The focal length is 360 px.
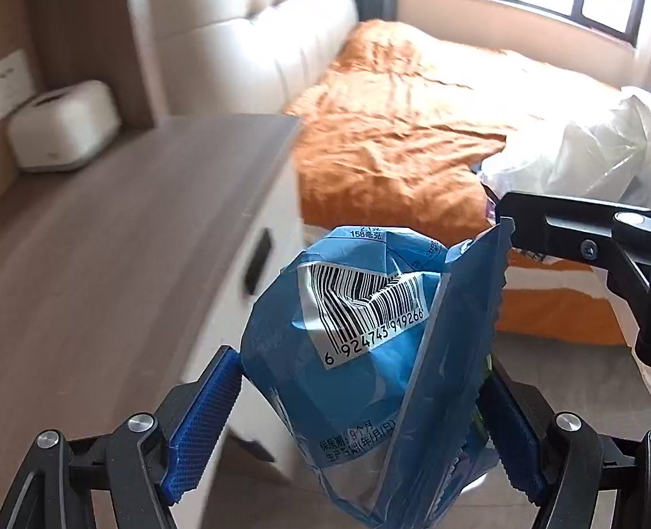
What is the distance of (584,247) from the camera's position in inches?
2.98

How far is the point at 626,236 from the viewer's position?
0.209 feet

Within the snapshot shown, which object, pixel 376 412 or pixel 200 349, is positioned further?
pixel 200 349

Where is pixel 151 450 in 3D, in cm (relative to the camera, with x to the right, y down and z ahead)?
(-4.1, 4.3, 6.8)

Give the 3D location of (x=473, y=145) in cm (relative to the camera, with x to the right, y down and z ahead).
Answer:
(40.7, -33.1, 88.5)

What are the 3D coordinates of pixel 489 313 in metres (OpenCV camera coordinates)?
(0.034, 0.010, 0.067)

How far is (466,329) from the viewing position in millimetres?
69

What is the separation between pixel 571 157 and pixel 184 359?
22.8 cm

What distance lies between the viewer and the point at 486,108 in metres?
1.063

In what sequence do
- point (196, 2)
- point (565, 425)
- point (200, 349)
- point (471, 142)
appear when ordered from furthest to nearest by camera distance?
point (471, 142) → point (196, 2) → point (200, 349) → point (565, 425)

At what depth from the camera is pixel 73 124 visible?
1.086 ft

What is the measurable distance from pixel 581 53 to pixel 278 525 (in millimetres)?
2943

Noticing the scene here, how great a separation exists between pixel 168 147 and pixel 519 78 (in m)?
1.674

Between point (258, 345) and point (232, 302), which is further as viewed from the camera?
point (232, 302)

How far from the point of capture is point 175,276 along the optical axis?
0.247m

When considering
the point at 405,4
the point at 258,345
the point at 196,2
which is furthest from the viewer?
the point at 405,4

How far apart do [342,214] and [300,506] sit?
736 mm

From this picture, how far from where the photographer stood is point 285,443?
2.017ft

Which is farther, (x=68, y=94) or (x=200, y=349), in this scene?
(x=68, y=94)

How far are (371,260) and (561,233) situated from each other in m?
0.055

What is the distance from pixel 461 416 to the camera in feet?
0.232

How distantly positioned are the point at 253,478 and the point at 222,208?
0.813m

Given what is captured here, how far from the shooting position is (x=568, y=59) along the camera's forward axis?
1.691m
